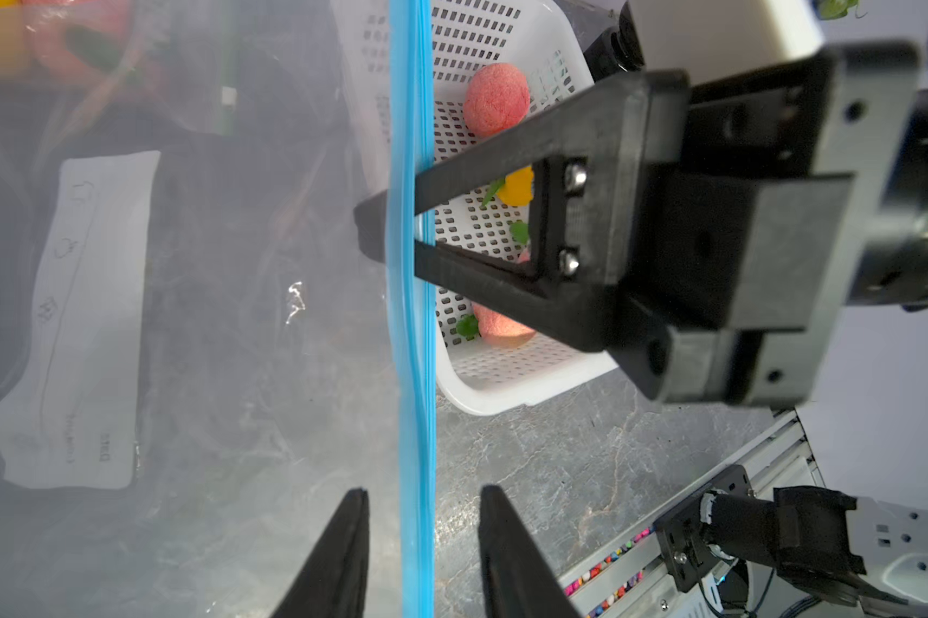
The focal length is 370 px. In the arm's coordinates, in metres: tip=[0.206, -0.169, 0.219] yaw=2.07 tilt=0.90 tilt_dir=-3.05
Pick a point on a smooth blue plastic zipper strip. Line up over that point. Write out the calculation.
Smooth blue plastic zipper strip: at (400, 232)
Where the gripper would land: (293, 460)
Gap right in the picture ≈ -0.007 m, after correcting for the viewing angle (in raw pixels, the point is right of the landing spot)
Gap up in the picture ≈ 0.073 m
Picture right, in the arm's axes = (cos(yaw), sin(yaw)) = (cos(2.07), sin(2.07)) = (-0.479, 0.878)
Picture up, in the arm's axes = (-sin(yaw), cos(yaw)) = (-0.878, -0.479)
Move = gap right × picture right + gap up × picture up = -0.007 × (-0.479, 0.878) + 0.073 × (-0.878, -0.479) = (-0.061, -0.041) m
New position = tip + move = (0.206, -0.169) + (-0.061, -0.041) = (0.145, -0.210) m
Distance to move = √((-0.061)² + (-0.041)²) = 0.073 m
Lined up to begin with (within 0.02 m)? 0.073 ≥ 0.02, so no
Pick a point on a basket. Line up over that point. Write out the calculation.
Basket: at (494, 22)
Where the gripper would land: (293, 460)
Gap right in the picture ≈ 0.144 m
Gap up in the picture ≈ 0.393 m
Picture right, in the arm's axes = (cos(yaw), sin(yaw)) = (cos(2.07), sin(2.07)) = (-0.479, 0.878)
Picture up, in the arm's axes = (-sin(yaw), cos(yaw)) = (-0.878, -0.479)
Move = gap right × picture right + gap up × picture up = 0.144 × (-0.479, 0.878) + 0.393 × (-0.878, -0.479) = (-0.414, -0.062) m
New position = tip + move = (0.206, -0.169) + (-0.414, -0.062) = (-0.208, -0.231) m
Distance to move = √((-0.414)² + (-0.062)²) = 0.419 m
Lined up to begin with (within 0.02 m)? 0.419 ≥ 0.02, so no
